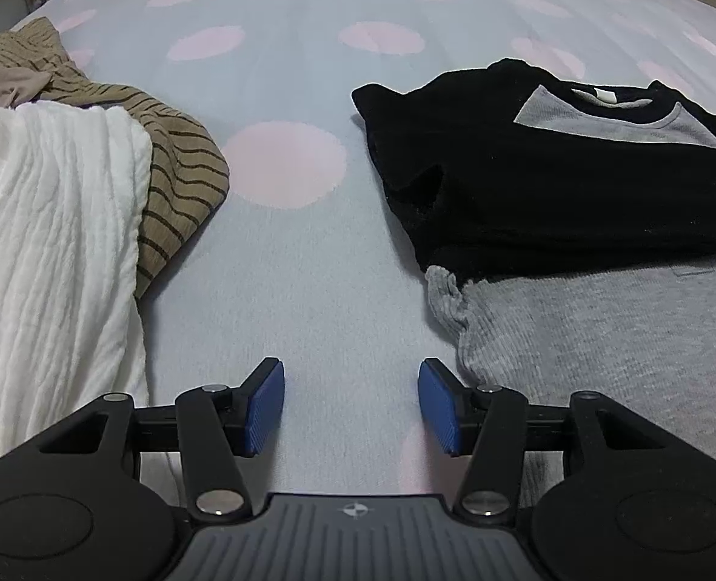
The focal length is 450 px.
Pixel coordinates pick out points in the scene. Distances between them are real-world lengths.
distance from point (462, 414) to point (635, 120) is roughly 278 millimetres
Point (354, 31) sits 322 millimetres from the camera.
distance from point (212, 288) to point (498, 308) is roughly 112 millimetres
